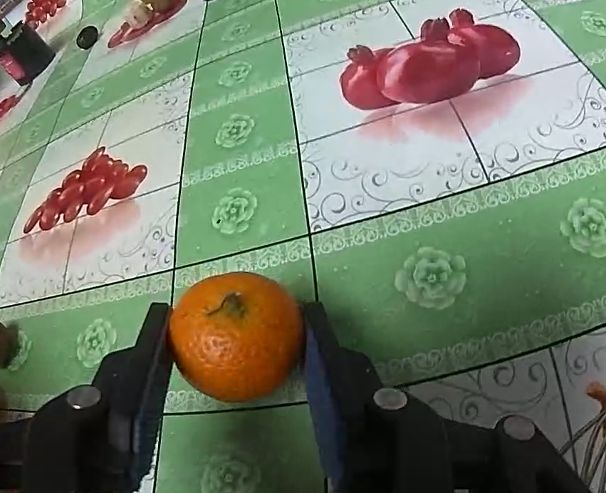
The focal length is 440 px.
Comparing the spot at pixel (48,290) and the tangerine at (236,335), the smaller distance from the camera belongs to the tangerine at (236,335).
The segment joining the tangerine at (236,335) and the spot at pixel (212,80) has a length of 18.2 cm.
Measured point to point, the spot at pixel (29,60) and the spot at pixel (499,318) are 49.1 cm apart.
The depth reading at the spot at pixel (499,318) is 11.9 cm.
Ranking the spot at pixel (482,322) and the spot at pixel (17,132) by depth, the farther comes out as the spot at pixel (17,132).
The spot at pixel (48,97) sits 33.4 cm from the camera.
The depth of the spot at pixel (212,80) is 23.6 cm.
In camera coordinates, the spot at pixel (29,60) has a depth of 37.9 cm.
